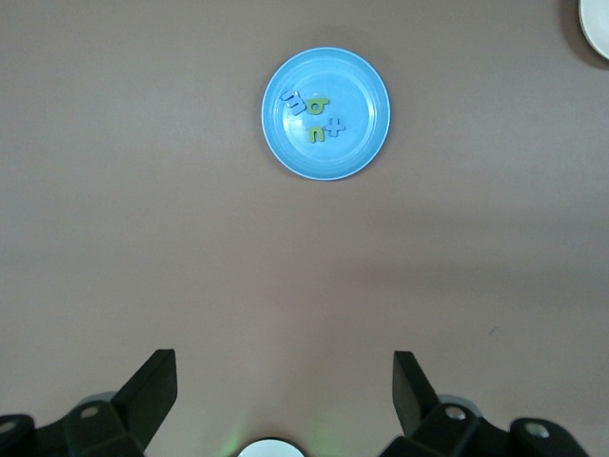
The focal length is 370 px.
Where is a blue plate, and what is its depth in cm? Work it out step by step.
Location: (354, 89)
Opposite edges: (325, 47), (325, 180)
Apparent span = 180 - 47 = 133 px
Actual span ~ 20.0 cm
Distance = focal length * actual span / apparent span = 370 * 20.0 / 133 = 55.6 cm
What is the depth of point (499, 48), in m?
0.569
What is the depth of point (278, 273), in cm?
64.7
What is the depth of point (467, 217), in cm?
62.1
